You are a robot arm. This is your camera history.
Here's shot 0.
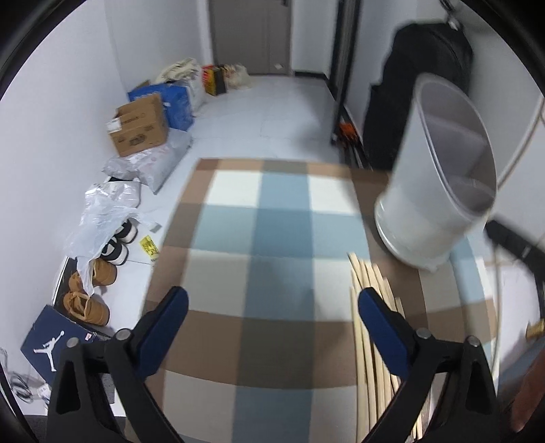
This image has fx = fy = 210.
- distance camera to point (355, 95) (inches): 37.8
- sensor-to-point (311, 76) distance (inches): 69.1
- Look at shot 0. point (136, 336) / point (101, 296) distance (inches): 30.2
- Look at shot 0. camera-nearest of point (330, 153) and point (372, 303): point (372, 303)
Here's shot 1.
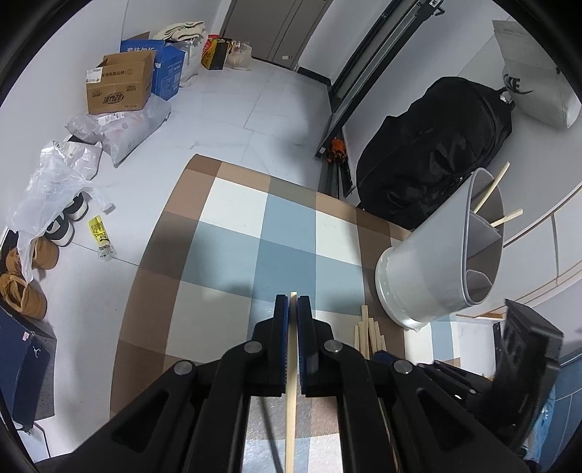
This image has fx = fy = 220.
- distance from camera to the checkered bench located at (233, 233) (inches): 8.2
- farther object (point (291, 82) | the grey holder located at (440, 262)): point (291, 82)
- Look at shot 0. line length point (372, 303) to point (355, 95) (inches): 50.4
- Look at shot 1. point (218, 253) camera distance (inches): 7.6
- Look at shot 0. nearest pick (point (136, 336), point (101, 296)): point (136, 336)
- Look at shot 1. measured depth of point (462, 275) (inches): 5.7
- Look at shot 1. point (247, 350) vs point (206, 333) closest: point (247, 350)
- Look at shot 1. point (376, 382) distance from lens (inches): 2.5
